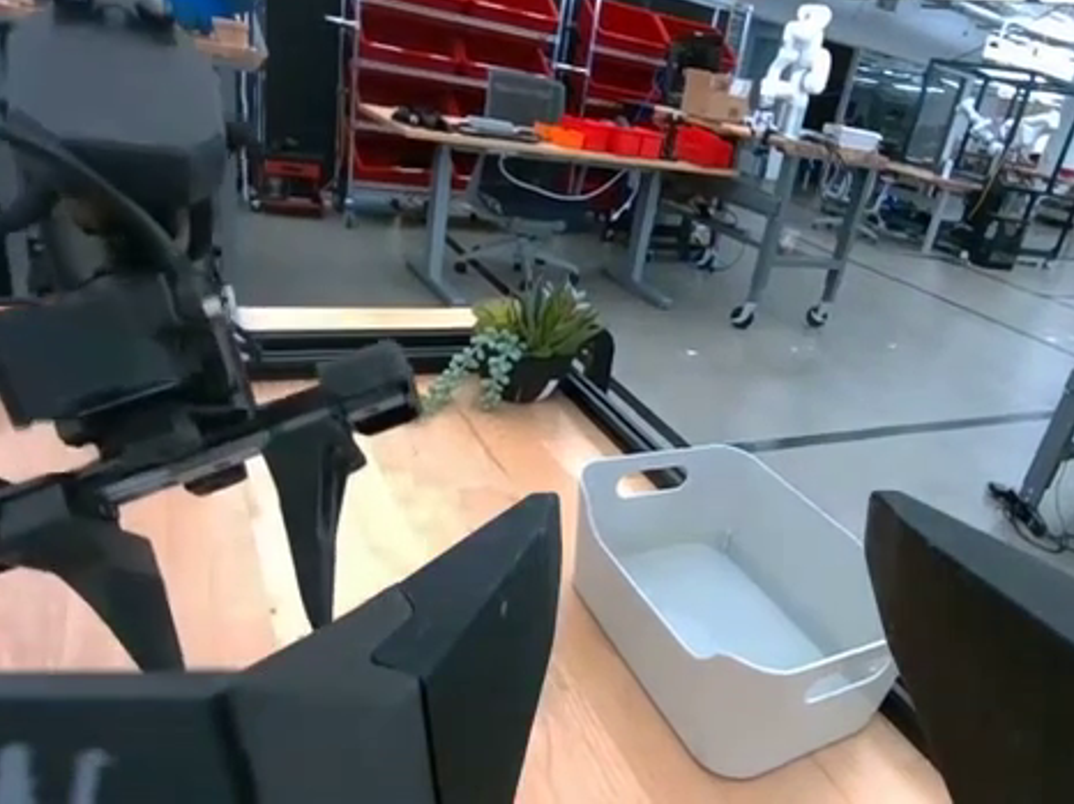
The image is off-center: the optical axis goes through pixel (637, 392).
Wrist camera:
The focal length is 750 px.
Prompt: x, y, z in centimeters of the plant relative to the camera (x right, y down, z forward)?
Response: [-10.4, -4.7, 66.9]

